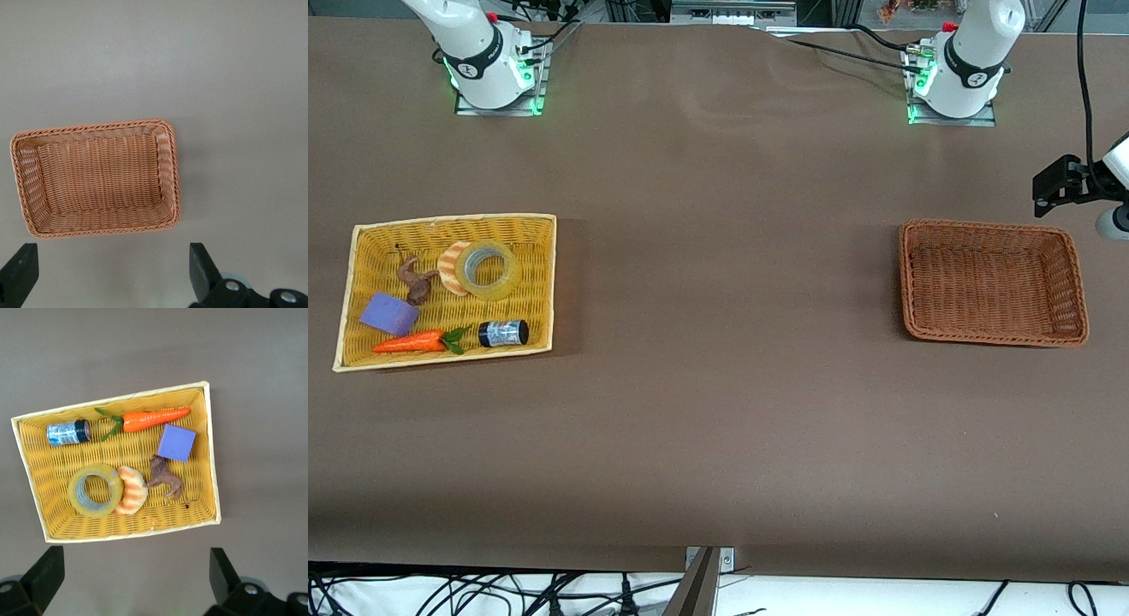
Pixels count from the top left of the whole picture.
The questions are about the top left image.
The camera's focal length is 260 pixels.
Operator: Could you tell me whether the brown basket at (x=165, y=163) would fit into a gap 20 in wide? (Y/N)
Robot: Y
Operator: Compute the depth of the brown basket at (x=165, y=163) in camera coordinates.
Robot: 56 cm
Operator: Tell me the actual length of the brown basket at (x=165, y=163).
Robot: 34 cm
